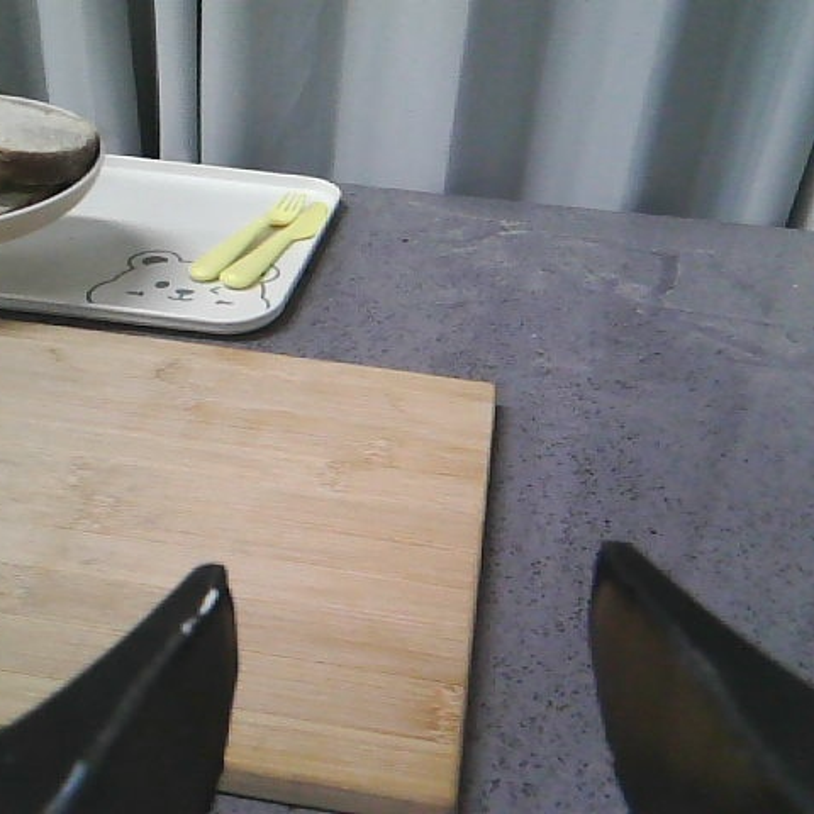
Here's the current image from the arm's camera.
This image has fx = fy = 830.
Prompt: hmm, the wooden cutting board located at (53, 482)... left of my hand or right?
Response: left

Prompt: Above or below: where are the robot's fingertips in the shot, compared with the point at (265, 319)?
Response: below

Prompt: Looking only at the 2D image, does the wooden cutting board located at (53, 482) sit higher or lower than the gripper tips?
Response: higher

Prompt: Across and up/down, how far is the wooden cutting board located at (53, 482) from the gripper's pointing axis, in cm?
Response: 15.3 centimeters left and 9.2 centimeters down

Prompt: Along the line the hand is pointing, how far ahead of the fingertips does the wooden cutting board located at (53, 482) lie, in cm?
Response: 22.0 centimeters

